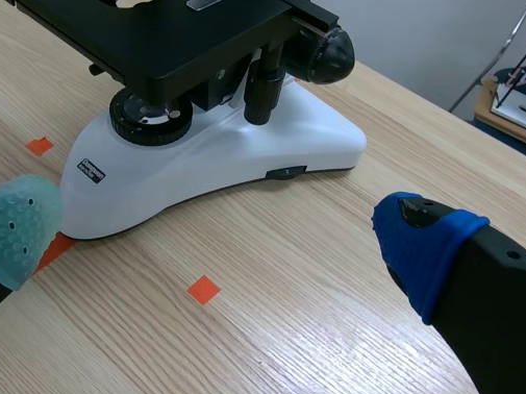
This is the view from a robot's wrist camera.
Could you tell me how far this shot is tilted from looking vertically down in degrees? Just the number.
38
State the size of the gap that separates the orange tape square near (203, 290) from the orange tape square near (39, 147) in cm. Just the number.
19.6
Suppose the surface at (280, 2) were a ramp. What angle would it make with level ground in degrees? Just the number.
3
